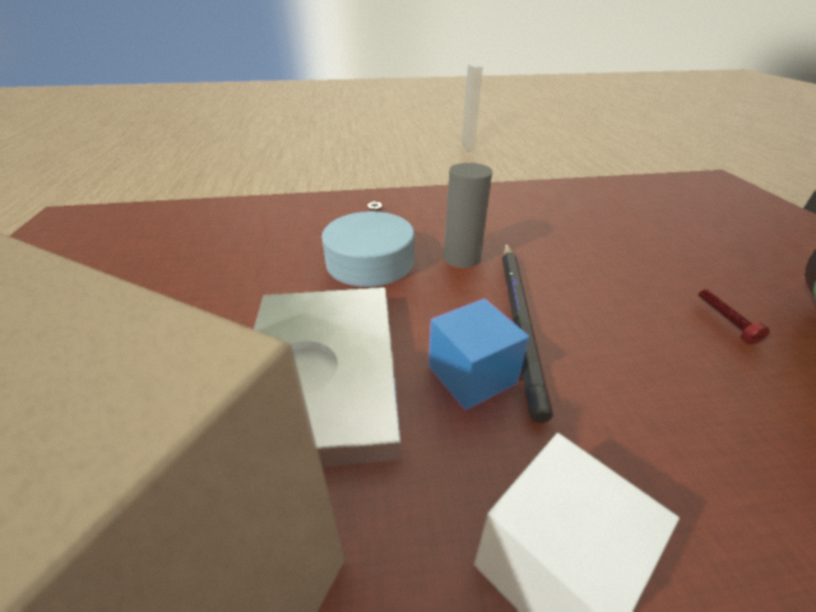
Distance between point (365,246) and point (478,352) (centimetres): 10.5
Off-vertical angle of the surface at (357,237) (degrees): 90
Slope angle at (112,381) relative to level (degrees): 0
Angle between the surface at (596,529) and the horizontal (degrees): 0
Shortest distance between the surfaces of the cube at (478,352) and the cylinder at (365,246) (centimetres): 6.7
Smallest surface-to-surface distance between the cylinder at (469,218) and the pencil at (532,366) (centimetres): 1.3
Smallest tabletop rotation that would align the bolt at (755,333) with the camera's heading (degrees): 11
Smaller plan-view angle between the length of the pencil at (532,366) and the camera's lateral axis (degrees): 85
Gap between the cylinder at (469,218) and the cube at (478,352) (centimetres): 6.9
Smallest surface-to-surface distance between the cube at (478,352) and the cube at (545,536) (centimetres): 4.0
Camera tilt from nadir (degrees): 51
